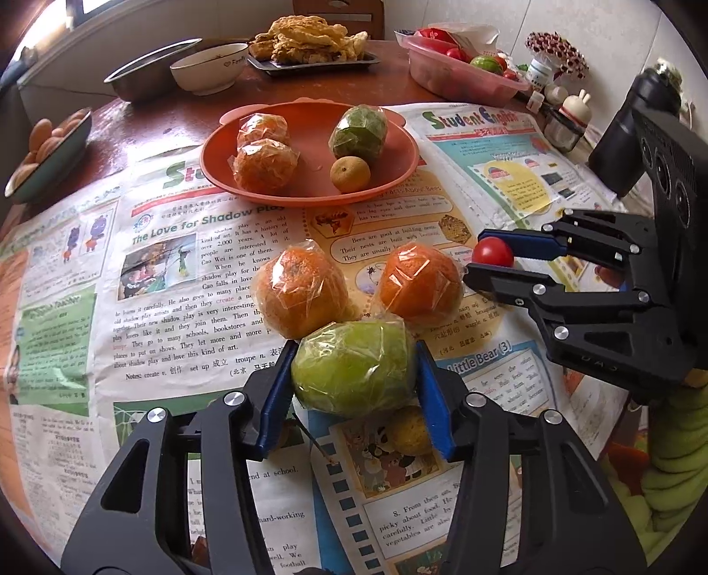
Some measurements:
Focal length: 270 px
Is the green fruit at (x=352, y=368) more than 3 cm wide, edge to edge?
(A) No
(B) Yes
Answer:
(B)
Please compare the orange plate and the green fruit at (x=352, y=368) and say which is nearer to the camera.
(A) the orange plate
(B) the green fruit
Answer:
(B)
